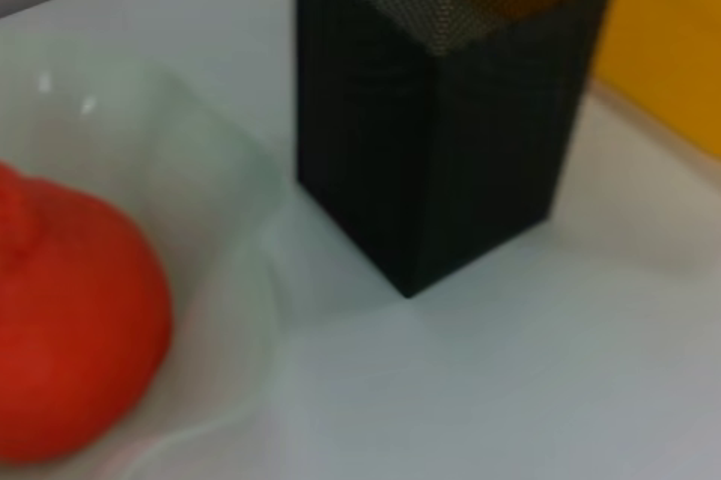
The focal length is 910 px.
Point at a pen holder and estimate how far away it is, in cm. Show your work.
Position in the image: (446, 23)
Endpoints: (297, 89), (583, 89)
Apparent span = 583 − 297 = 286 px
Physical span ≈ 9.6 cm
Depth = focal length × physical span / apparent span = 910 × 9.6 / 286 = 30.5 cm
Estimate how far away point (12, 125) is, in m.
0.34
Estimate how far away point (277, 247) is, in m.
0.34
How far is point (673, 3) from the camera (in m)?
0.35
